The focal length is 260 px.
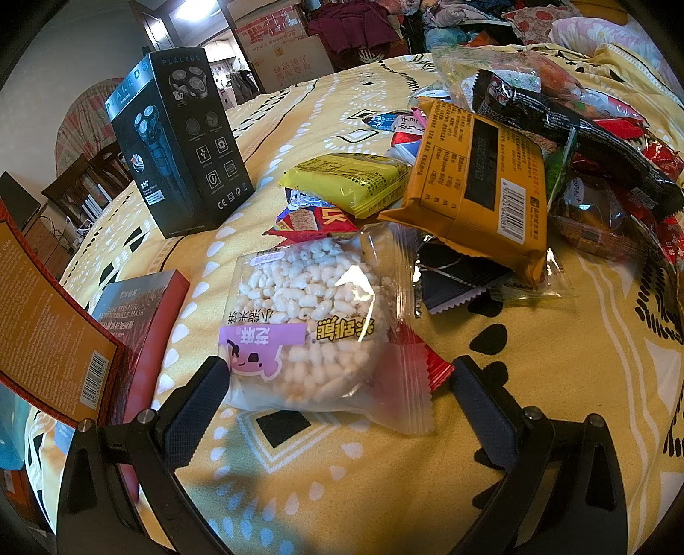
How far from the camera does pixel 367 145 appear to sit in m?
0.24

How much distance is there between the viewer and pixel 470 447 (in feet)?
0.23

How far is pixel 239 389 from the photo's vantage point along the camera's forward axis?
0.305ft

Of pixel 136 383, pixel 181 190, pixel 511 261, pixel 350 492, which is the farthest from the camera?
pixel 181 190

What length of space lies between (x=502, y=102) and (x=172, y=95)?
243 mm

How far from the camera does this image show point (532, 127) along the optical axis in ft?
0.30

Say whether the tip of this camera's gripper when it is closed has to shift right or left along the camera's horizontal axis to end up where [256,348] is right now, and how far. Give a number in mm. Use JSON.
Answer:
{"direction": "left", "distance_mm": 32}

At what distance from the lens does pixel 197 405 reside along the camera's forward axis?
2.96 inches

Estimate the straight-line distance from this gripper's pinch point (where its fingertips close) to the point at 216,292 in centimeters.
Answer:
9.3

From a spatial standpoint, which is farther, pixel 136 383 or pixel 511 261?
pixel 136 383

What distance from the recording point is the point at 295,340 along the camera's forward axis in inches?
3.65

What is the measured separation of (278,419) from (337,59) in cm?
161.8

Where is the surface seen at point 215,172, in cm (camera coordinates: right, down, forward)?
(-11.9, -10.6, 21.1)

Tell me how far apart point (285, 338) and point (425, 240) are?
0.08 m

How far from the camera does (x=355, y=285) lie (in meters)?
0.10

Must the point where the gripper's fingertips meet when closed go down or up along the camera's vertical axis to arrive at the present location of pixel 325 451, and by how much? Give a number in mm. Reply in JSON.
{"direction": "down", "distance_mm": 29}

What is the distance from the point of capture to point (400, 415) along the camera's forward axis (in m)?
0.08

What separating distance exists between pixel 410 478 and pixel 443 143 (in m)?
0.14

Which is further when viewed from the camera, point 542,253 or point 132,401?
point 132,401

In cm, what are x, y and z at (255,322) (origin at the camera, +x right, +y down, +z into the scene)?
(-3.5, 1.5, 10.2)

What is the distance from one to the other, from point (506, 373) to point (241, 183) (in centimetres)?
26.9

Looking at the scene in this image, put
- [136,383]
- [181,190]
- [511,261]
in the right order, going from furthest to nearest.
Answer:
[181,190] > [136,383] > [511,261]

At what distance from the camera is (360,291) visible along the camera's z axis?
9.8 cm

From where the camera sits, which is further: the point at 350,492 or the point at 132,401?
the point at 132,401

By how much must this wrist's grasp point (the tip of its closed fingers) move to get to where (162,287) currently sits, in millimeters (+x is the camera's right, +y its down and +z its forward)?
(-136, -32, 37)

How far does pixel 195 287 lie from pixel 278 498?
155 millimetres

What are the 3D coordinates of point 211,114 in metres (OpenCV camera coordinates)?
(-0.124, -0.163, 0.190)
